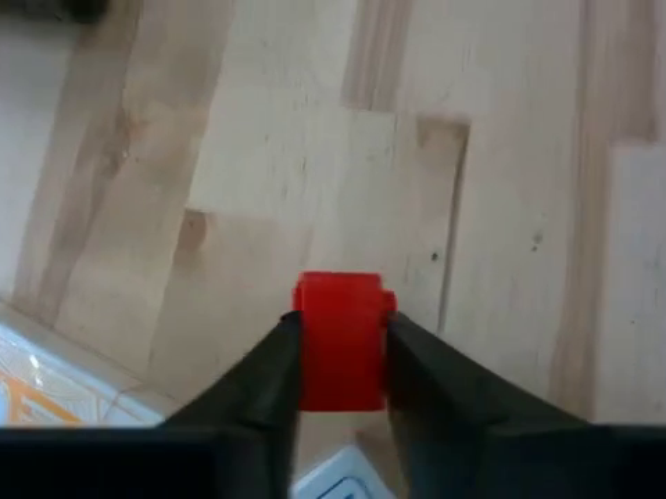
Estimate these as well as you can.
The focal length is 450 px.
Point <83, 61> and the small red brick at <343, 340> are 14 centimetres apart.
The photo places point <627, 93> at a depth of 15 centimetres.
The distance from the camera to the small red brick at <343, 340> is 10 centimetres.
Relative to the camera, point <620, 198> sits at a depth of 14 centimetres.
In this image, the depth of point <255, 76> is roughly 16 centimetres.
